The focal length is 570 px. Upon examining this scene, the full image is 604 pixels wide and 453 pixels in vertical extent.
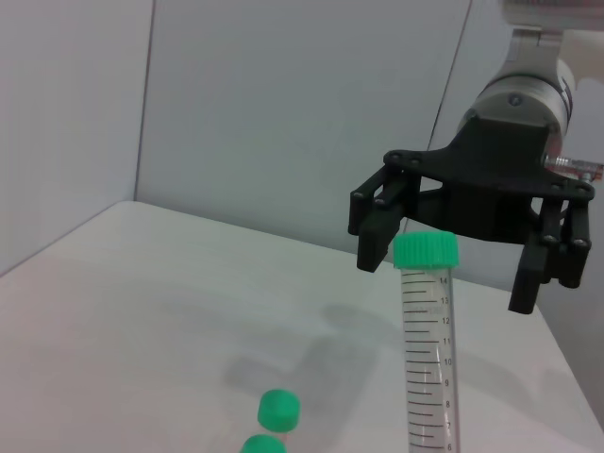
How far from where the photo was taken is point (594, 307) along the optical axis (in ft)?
2.61

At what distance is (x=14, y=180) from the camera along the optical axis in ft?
1.79

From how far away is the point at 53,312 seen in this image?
20.77 inches

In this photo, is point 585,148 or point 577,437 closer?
point 577,437

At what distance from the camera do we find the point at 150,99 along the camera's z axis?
0.80 m

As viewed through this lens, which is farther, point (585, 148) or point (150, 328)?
point (585, 148)

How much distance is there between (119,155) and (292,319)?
339 millimetres

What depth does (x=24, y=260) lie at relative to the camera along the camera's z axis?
602 mm

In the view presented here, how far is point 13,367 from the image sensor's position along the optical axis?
446 mm

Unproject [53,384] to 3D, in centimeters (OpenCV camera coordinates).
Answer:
(-18.3, 11.7, 43.8)

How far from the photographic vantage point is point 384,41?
72.5cm

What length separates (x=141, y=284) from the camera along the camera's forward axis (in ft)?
2.00

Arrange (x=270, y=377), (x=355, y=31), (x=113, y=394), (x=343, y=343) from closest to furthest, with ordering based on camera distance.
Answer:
(x=113, y=394), (x=270, y=377), (x=343, y=343), (x=355, y=31)

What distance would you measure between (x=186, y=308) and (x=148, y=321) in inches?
1.86

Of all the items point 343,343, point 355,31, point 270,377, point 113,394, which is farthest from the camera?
point 355,31

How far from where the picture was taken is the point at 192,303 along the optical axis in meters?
0.59

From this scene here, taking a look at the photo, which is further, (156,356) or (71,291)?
(71,291)

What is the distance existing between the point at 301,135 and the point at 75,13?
31.8cm

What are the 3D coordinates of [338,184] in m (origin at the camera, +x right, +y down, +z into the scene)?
(0.059, -0.062, 0.797)

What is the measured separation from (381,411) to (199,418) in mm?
156

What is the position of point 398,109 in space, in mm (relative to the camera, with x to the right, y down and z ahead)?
(134, -156, 750)

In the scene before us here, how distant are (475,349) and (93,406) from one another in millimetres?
398

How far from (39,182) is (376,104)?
41.7 cm
